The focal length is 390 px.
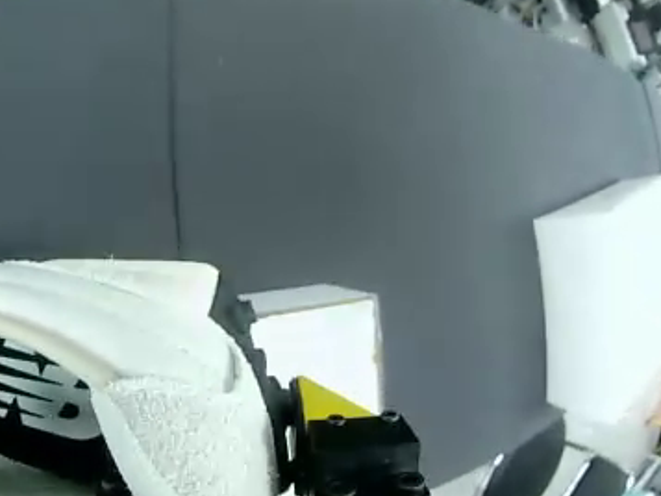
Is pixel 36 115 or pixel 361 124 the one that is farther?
pixel 361 124

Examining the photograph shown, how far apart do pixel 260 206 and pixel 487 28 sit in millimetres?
459

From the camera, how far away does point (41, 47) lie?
280 mm

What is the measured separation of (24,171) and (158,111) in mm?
146

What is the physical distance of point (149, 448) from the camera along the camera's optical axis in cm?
5.9

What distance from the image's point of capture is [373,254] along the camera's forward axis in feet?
1.36

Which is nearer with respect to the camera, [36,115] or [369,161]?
[36,115]

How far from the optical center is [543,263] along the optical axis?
52.6 centimetres

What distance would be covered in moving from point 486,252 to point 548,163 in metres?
0.21

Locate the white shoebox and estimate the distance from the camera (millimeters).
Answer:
(311,334), 287 millimeters

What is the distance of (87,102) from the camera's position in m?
0.30

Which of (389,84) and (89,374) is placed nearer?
(89,374)

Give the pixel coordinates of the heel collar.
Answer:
(174,422)

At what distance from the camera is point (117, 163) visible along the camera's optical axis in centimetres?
31.7

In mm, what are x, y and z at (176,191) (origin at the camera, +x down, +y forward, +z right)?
(-52, 340, -142)

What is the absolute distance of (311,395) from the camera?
0.11 meters

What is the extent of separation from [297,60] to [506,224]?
0.34 meters

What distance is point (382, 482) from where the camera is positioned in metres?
0.08

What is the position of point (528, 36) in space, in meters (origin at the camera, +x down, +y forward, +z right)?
(-0.359, 0.551, 0.364)
